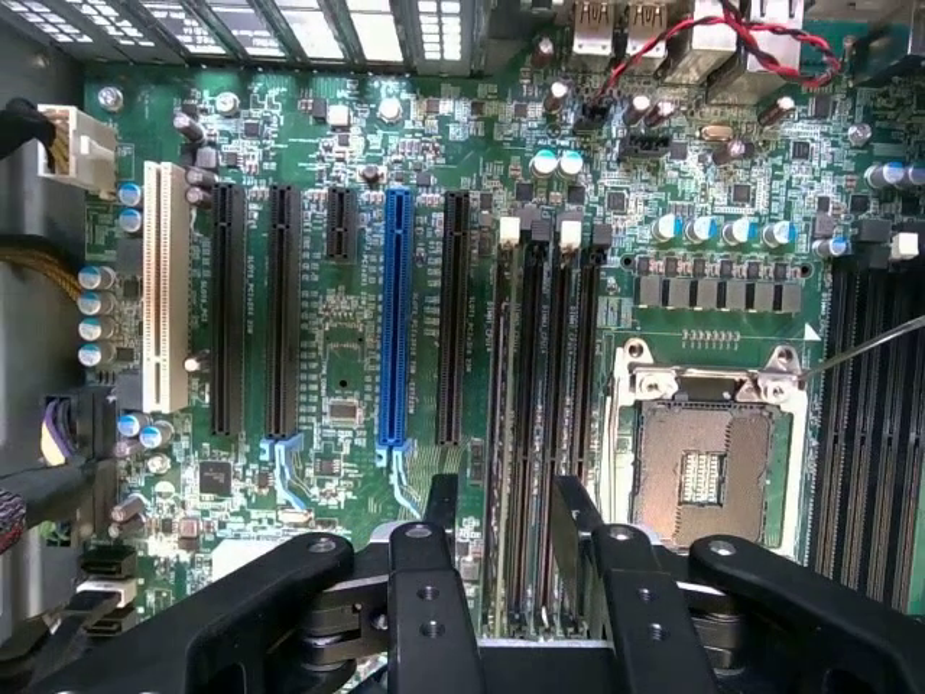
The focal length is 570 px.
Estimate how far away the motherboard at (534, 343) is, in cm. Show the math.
Actual span ≈ 26.6 cm
Edge pixels: (102, 336), (823, 348)
Span in pixels = √((823 − 102)² + (348 − 336)²) = 721 px
Distance from the camera = focal length × actual span ÷ span in pixels = 570 × 26.6 ÷ 721 = 21.0 cm
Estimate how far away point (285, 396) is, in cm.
20.4
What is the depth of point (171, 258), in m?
0.194
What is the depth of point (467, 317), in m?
0.209
